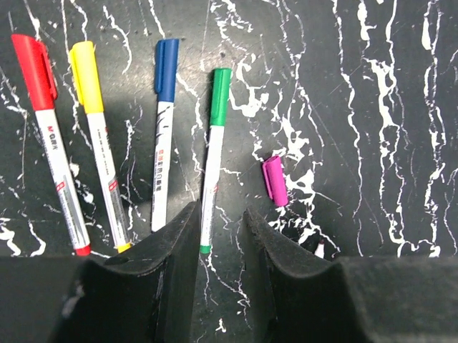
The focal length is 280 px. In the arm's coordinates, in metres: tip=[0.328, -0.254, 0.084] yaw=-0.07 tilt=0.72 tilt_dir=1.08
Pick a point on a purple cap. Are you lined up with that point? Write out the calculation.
Purple cap: pixel (273, 171)
Spot straight below the gripper: (191, 179)
Gap right in the image: about 0.063 m
Gap up in the image: about 0.004 m
Image right, in the arm's axes = (cos(yaw), sin(yaw)) = (cos(-0.07), sin(-0.07)) = (0.998, -0.070)
Image up, in the arm's axes = (-sin(yaw), cos(yaw)) = (0.070, 0.998)
Move = gap right * image right + gap up * image up = 0.063 * (0.998, -0.070) + 0.004 * (0.070, 0.998) = (0.063, 0.000) m
Target = tip + move = (0.328, -0.254) + (0.063, 0.000) = (0.391, -0.254) m
Distance to move = sqrt(0.063^2 + 0.000^2) = 0.063 m
Lined up (within 0.02 m)? 0.063 >= 0.02, so no
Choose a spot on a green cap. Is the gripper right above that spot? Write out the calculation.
Green cap: pixel (222, 82)
Spot straight below the gripper: (191, 179)
Gap right in the image: about 0.021 m
Gap up in the image: about 0.070 m
Image right, in the arm's axes = (cos(yaw), sin(yaw)) = (cos(-0.07), sin(-0.07)) = (0.998, -0.070)
Image up, in the arm's axes = (-sin(yaw), cos(yaw)) = (0.070, 0.998)
Move = gap right * image right + gap up * image up = 0.021 * (0.998, -0.070) + 0.070 * (0.070, 0.998) = (0.026, 0.068) m
Target = tip + move = (0.328, -0.254) + (0.026, 0.068) = (0.354, -0.186) m
Distance to move = sqrt(0.026^2 + 0.068^2) = 0.073 m
Lined up (within 0.02 m)? 0.073 >= 0.02, so no
